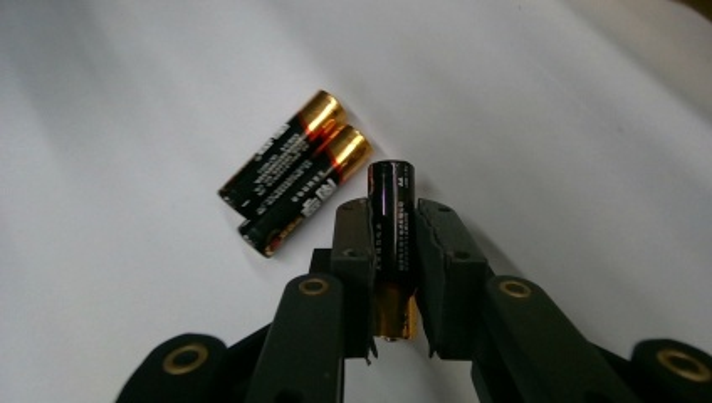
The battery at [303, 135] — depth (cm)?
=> 11.8 cm
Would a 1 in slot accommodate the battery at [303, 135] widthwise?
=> yes
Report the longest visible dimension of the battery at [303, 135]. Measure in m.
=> 0.048 m
